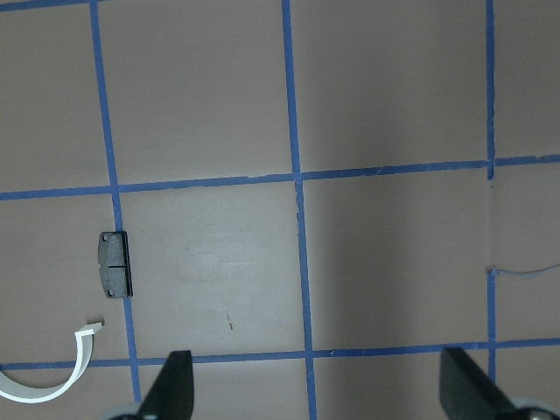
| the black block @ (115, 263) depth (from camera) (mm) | 532 |
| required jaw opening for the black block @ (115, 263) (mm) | 39 |
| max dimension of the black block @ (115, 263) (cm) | 9 |
